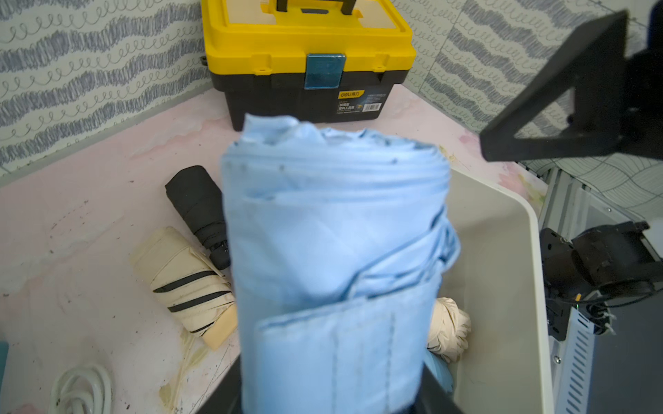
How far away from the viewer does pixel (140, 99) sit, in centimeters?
45.5 cm
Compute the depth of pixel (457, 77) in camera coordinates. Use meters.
0.621 m
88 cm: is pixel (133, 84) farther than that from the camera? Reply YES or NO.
NO
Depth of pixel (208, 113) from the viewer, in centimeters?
48.2 cm
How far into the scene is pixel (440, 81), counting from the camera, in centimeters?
65.6 cm
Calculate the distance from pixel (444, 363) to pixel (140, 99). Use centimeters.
66.0 cm
